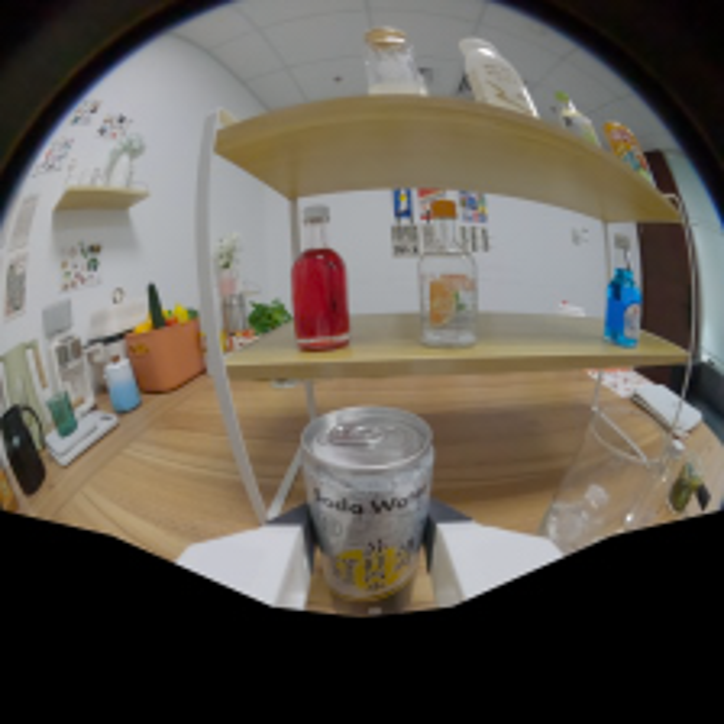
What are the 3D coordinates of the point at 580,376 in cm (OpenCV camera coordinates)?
(49.7, 2.9, 50.1)

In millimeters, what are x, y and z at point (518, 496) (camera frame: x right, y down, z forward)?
(158, 133, 230)

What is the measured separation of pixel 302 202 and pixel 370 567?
2130 mm

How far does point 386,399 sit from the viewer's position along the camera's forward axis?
0.482 m

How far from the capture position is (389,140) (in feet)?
0.534

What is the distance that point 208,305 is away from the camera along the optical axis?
0.155 metres

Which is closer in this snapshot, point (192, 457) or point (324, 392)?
point (192, 457)

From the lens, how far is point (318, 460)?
9.4 cm

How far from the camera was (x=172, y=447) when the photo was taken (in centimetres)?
33.8

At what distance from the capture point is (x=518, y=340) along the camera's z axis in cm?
18.7

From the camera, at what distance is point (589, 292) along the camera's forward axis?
5.711ft

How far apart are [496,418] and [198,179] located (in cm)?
44.9

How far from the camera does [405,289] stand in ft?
6.252

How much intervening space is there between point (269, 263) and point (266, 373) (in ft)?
6.605

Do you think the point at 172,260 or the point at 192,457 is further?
the point at 172,260

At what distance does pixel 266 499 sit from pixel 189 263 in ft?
3.996

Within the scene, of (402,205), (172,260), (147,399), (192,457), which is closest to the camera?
(192,457)
